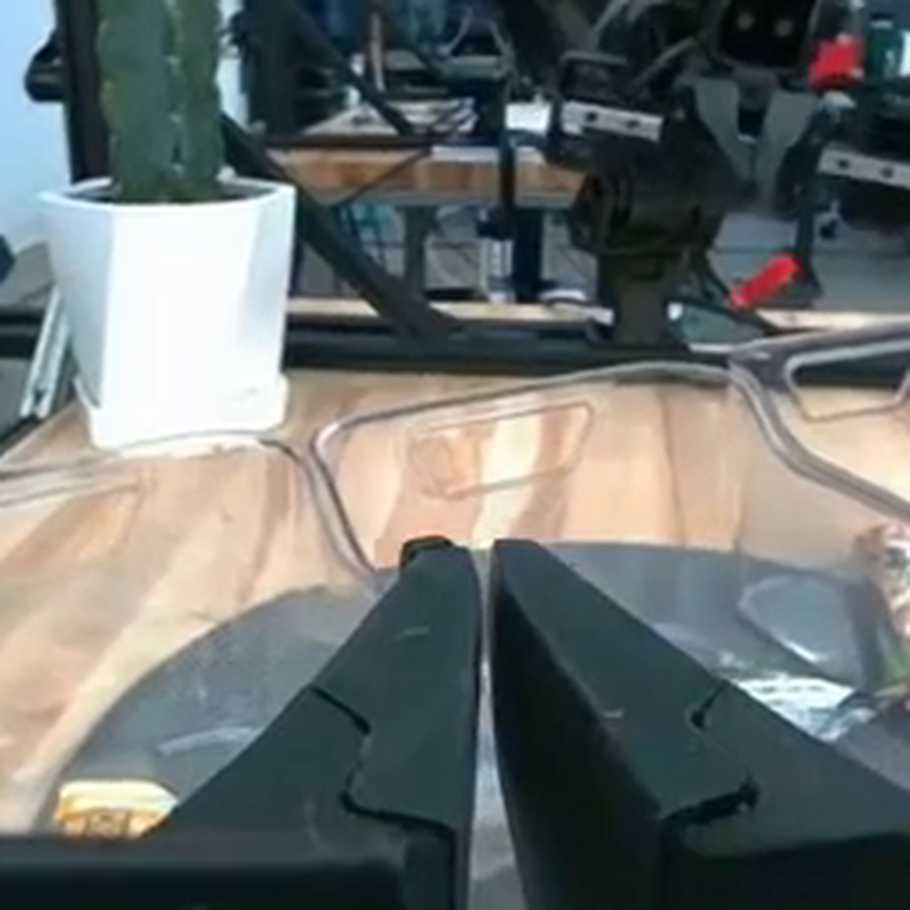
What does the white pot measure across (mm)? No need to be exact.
I'd put it at 125 mm.
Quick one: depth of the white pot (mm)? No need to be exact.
Looks like 613 mm.
